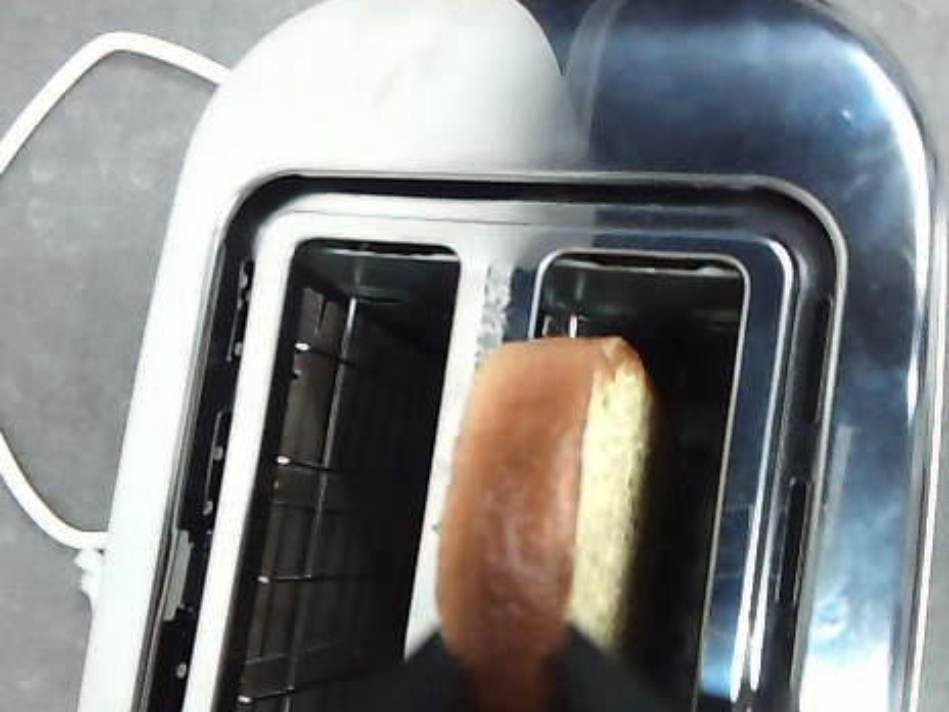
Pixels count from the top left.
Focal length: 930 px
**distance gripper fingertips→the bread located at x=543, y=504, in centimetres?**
Around 3.0 centimetres

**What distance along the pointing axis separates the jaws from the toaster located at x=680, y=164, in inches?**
Around 2.7 inches

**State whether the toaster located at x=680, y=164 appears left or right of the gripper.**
Right

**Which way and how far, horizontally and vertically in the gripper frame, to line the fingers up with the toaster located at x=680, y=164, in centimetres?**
Right: 3.0 centimetres; up: 6.1 centimetres

